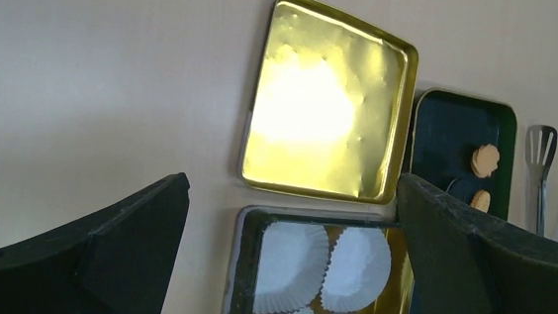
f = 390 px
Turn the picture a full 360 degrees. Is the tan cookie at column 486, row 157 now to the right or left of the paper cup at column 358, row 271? right
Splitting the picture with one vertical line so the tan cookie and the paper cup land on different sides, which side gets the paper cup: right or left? left
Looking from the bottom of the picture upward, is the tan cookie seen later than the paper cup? yes
